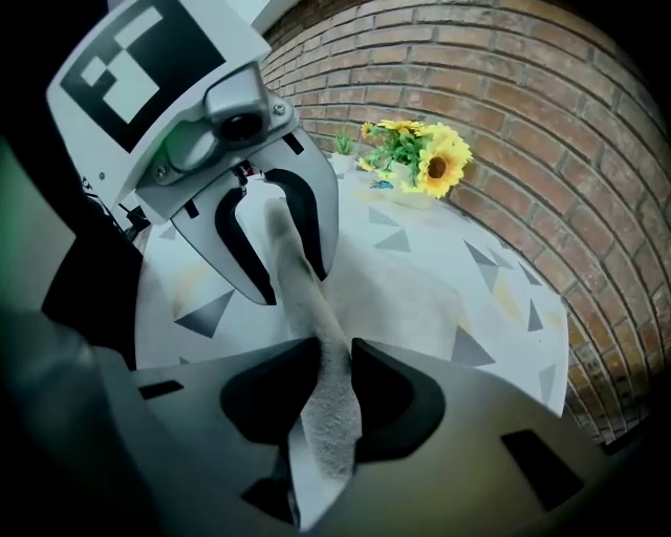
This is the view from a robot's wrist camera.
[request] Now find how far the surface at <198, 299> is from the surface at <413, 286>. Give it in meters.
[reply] 0.249 m
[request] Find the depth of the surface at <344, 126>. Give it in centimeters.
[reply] 42.0 cm
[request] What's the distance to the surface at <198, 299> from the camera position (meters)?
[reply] 0.144 m
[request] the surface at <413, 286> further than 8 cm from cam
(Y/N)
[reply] Y
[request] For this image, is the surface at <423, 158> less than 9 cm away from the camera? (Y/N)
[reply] N
